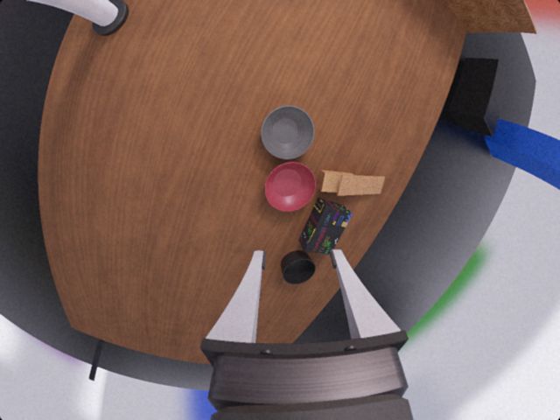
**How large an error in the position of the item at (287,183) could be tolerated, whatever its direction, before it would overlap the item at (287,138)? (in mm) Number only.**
8

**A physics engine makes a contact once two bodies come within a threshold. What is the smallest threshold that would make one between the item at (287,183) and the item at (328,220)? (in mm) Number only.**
35

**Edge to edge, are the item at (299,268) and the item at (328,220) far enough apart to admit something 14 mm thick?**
yes

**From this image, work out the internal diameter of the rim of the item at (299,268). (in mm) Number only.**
94

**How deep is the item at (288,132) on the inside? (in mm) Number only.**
28

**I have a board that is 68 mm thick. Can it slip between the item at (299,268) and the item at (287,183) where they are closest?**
yes

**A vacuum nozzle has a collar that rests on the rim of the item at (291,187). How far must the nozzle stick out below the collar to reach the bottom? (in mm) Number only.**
32

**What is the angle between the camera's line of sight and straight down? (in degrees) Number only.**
30

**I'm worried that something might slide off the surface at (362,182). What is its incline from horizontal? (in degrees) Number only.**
12

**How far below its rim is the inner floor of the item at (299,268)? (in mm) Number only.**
38

